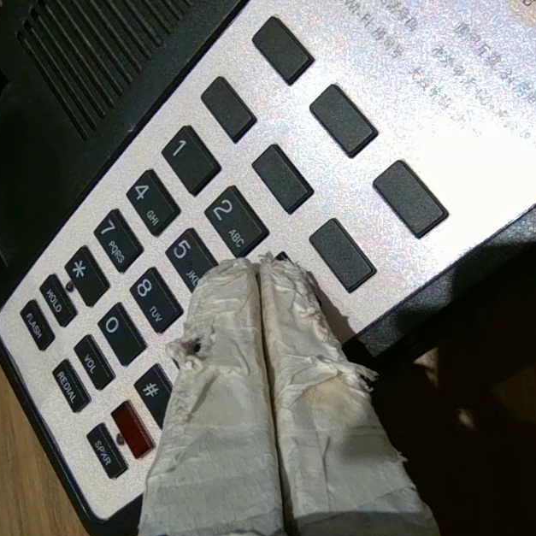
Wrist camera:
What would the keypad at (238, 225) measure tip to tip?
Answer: around 1.5 cm
